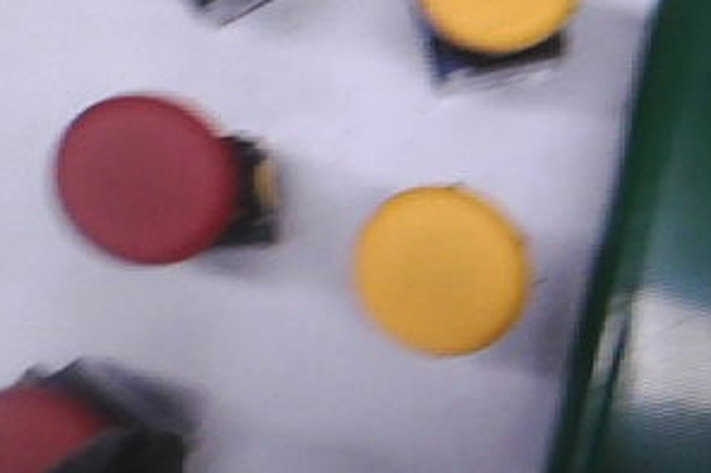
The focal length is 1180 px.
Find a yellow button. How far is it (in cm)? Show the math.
Location: (440, 265)
Edges: (356, 271), (529, 271)
Apparent size = 529 - 356 = 173 px
Physical size ≈ 3.8 cm
Distance from the camera = focal length * physical size / apparent size = 1180 * 3.8 / 173 = 25.9 cm
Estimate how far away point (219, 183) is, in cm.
25.5
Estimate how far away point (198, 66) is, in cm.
33.0
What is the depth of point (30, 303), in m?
0.32
